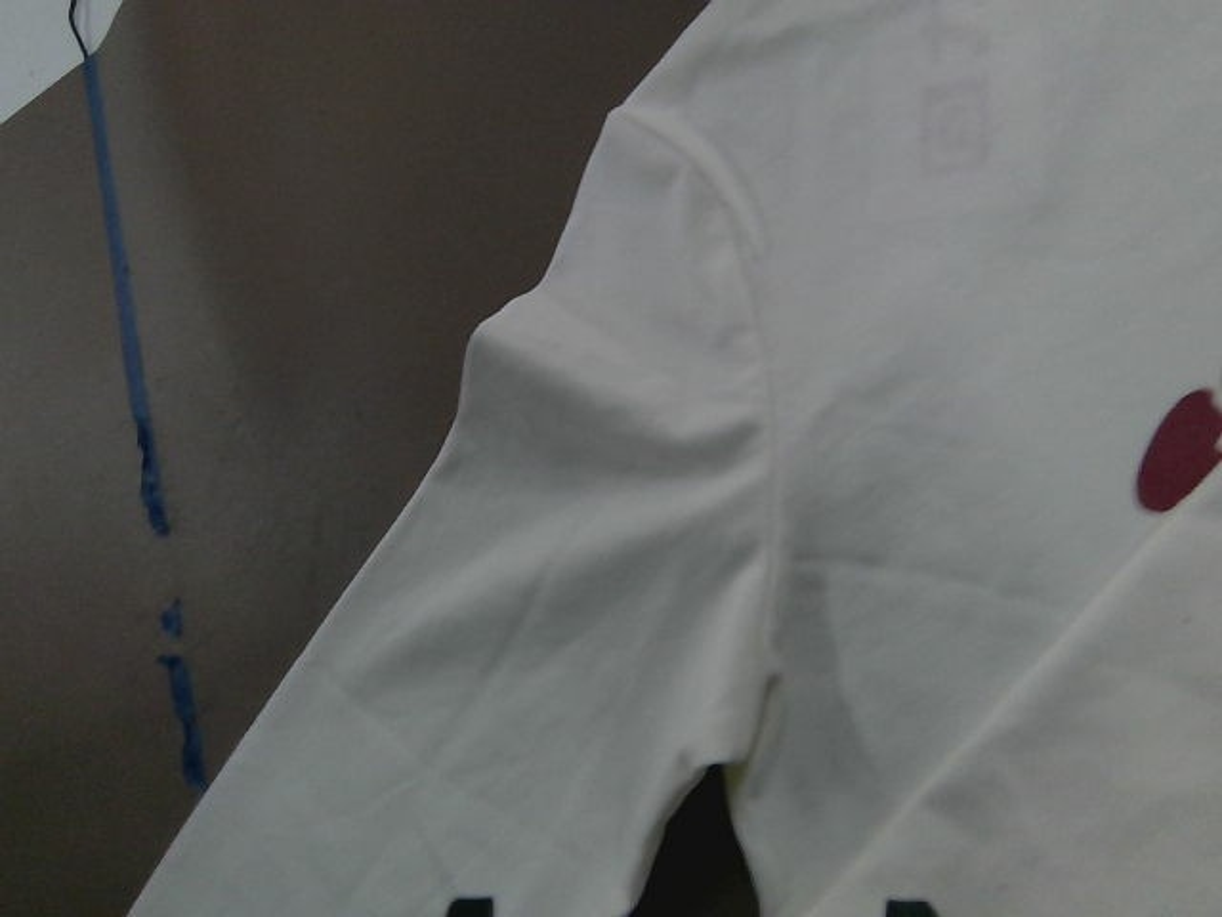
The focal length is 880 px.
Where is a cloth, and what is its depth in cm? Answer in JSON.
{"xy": [821, 491], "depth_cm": 25.8}
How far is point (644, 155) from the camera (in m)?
0.305
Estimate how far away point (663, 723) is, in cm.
26.6
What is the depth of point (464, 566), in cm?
30.3
